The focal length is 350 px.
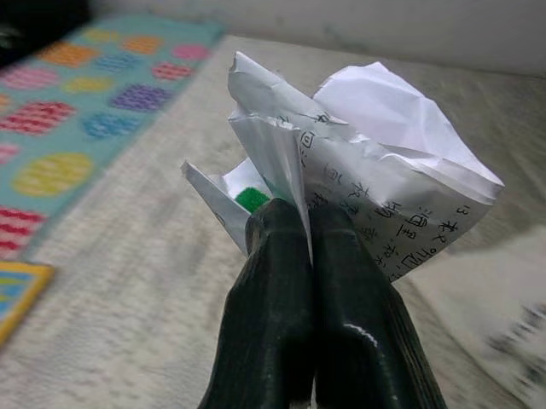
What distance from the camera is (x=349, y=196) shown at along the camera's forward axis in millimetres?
93

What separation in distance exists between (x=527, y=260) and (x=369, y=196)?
18.60 inches

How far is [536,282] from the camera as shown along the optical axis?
0.414m

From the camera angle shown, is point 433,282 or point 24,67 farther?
point 24,67

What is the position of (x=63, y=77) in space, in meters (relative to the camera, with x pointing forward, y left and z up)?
(0.917, 0.551, 0.333)

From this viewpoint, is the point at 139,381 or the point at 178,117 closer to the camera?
the point at 139,381

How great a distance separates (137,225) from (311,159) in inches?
21.02

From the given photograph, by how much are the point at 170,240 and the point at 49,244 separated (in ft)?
0.592

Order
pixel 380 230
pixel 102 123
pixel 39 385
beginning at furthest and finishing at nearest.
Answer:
1. pixel 102 123
2. pixel 39 385
3. pixel 380 230

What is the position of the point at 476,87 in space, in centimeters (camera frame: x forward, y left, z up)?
(109.3, -65.2, 36.6)

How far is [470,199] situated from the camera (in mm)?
82

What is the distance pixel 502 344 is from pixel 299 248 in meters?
0.463

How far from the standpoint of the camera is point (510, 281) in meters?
0.432

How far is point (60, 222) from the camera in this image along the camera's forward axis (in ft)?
1.858

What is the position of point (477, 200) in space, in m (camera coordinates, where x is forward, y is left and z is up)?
(0.082, -0.049, 0.000)

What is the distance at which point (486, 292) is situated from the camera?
442 millimetres

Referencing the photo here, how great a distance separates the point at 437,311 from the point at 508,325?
3.68 inches

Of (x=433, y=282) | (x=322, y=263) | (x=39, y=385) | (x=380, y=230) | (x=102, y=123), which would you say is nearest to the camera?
(x=322, y=263)

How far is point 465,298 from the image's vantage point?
18.13 inches

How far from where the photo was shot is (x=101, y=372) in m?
0.404

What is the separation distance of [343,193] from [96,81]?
100.7 cm

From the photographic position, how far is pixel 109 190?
2.065 ft

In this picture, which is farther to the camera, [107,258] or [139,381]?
[107,258]
